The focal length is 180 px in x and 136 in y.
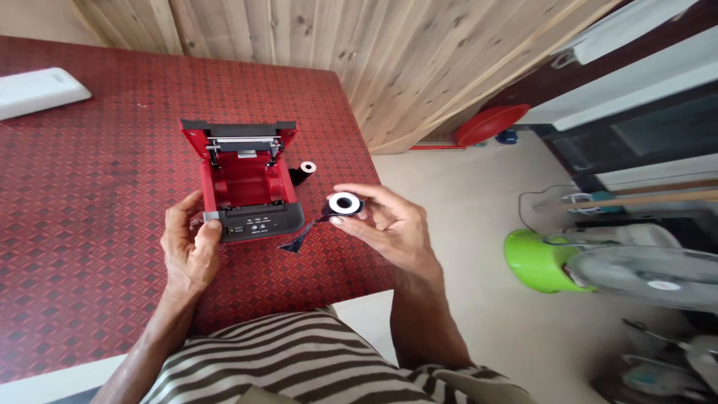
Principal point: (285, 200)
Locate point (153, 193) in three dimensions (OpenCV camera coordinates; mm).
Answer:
(-220, -16, 301)

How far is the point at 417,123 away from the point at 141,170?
1.336m

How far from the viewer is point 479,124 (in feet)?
4.714

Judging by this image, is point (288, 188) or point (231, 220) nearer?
point (231, 220)

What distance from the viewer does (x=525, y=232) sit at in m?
1.628

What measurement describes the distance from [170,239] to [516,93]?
2217mm

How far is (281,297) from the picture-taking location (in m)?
0.287

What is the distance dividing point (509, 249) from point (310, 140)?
2.275m

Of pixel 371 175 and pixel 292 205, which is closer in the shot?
pixel 292 205

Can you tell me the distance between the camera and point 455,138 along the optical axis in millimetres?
1550

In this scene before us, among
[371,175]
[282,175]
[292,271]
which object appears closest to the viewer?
[282,175]

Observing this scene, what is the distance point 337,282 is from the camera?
1.025 ft

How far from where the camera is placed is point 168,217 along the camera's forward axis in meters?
0.215

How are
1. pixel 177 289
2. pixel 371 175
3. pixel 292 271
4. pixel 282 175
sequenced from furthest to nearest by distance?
pixel 371 175
pixel 292 271
pixel 282 175
pixel 177 289

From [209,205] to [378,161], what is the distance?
160.2 centimetres

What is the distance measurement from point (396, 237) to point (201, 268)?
208mm

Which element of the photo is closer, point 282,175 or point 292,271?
point 282,175

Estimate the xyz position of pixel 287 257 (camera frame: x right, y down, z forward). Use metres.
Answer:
(0.003, 0.131, 0.310)

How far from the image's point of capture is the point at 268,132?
194mm

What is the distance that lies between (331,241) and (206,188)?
248 millimetres

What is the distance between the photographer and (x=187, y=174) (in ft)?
1.048

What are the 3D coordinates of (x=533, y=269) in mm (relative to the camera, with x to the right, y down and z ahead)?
(2190, 807, 1591)

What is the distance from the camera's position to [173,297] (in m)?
0.196
